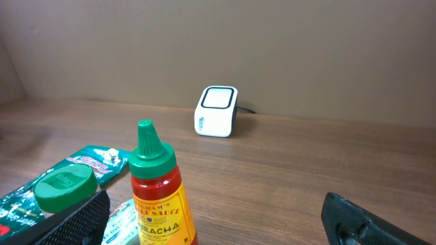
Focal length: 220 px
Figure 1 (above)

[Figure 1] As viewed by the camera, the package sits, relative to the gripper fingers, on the left.
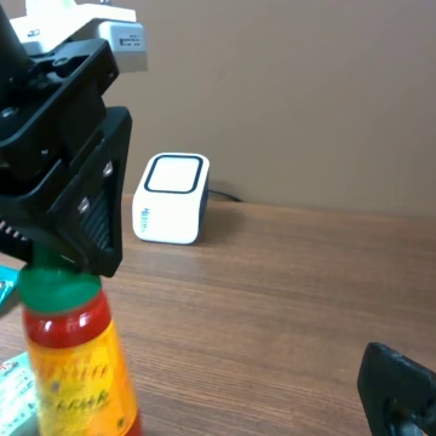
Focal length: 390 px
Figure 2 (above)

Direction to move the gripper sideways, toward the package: left.
